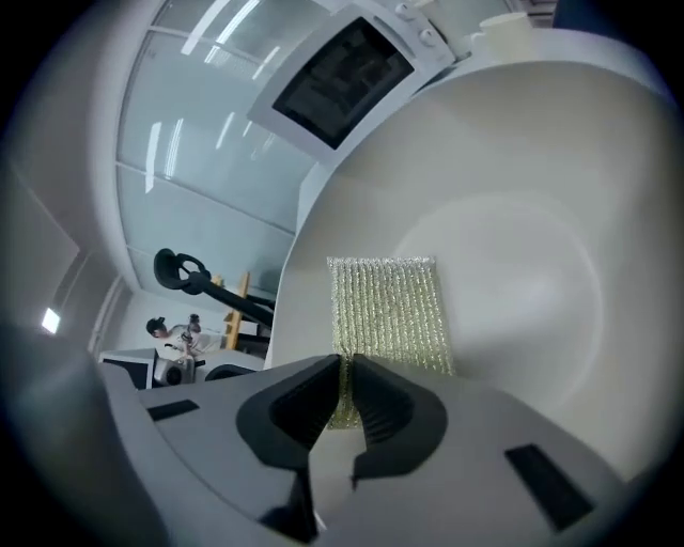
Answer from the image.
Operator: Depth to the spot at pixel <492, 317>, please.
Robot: 90 mm
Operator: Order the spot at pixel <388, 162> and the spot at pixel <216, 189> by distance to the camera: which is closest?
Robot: the spot at pixel <388, 162>
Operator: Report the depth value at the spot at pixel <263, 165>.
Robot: 1023 mm
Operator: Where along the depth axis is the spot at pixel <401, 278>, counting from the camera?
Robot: 124 mm
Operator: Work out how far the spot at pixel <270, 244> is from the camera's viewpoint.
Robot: 1621 mm
